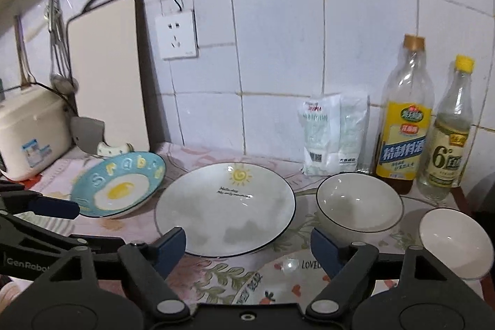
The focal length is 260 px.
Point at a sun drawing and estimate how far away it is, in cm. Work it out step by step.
Pixel: (240, 175)
Edges: (230, 175), (251, 176)
Size in pixels = √((251 − 230)² + (176 − 175)²) = 21 px
Physical size ≈ 3.7 cm
Depth = focal length × physical size / size in pixels = 260 × 3.7 / 21 = 45.8 cm
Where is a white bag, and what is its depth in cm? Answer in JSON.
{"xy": [334, 135], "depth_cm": 41.1}
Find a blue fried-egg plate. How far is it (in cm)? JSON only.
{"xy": [120, 189], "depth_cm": 45.7}
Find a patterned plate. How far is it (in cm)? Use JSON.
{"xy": [287, 277], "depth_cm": 27.7}
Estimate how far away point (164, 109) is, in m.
0.56
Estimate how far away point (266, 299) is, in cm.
26.0
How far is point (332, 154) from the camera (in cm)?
42.0
